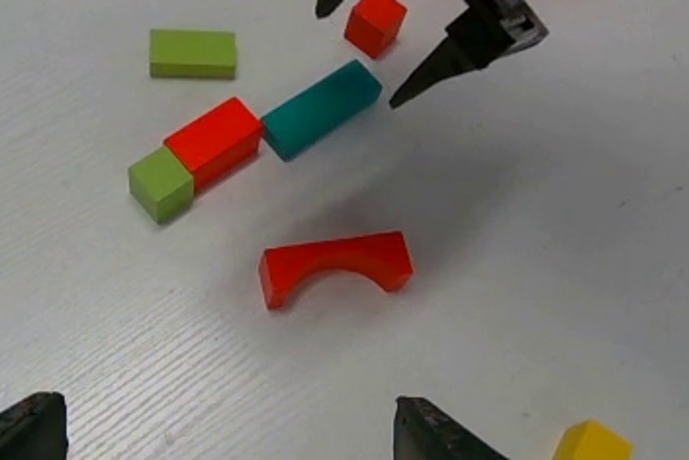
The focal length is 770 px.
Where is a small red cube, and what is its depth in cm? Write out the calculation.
Position in the image: (374, 24)
Edge pixels: (354, 6), (396, 39)
Span in pixels = √((396 − 354)² + (39 − 6)²) = 53 px
Actual span ≈ 3.2 cm
Distance = focal length × actual span ÷ span in pixels = 770 × 3.2 ÷ 53 = 46.5 cm
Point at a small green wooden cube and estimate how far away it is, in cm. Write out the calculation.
Position in the image: (161, 183)
Edge pixels: (142, 160), (182, 210)
Span in pixels = √((182 − 142)² + (210 − 160)²) = 64 px
Actual span ≈ 3.4 cm
Distance = focal length × actual span ÷ span in pixels = 770 × 3.4 ÷ 64 = 40.9 cm
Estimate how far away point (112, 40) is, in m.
0.454
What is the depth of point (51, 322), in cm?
39.2
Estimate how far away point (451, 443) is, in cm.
11.4
